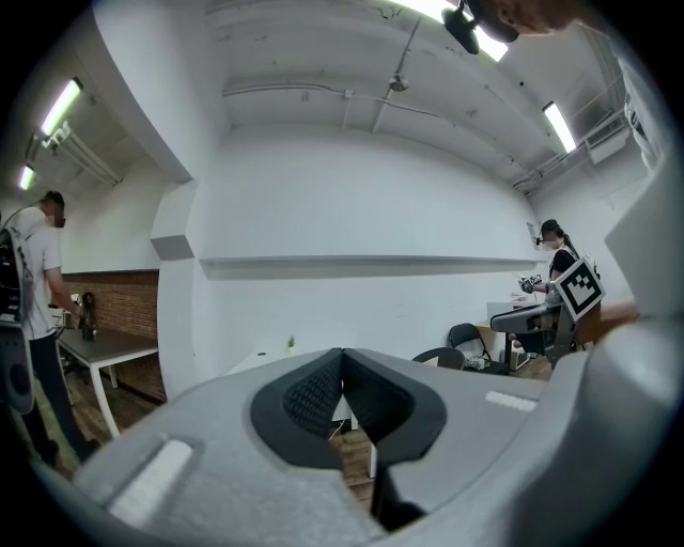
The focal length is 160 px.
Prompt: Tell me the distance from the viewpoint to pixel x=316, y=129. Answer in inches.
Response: Around 59.5 inches.

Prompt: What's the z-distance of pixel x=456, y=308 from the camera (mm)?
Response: 1547 millimeters from the camera.

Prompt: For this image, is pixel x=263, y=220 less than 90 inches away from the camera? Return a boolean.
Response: true

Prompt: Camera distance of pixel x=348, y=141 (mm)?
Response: About 1544 millimeters from the camera.

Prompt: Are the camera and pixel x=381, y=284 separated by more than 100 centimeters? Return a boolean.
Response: true

